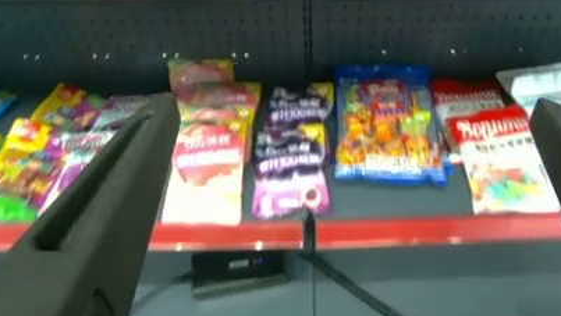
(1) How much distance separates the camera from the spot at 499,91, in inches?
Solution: 29.6 inches.
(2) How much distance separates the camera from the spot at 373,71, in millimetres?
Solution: 768 millimetres.
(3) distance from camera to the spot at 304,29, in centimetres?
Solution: 74.4 centimetres.
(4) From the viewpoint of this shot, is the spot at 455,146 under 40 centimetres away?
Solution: No.
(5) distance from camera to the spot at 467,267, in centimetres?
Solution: 98.6 centimetres.
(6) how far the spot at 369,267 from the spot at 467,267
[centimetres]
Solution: 21.5 centimetres.
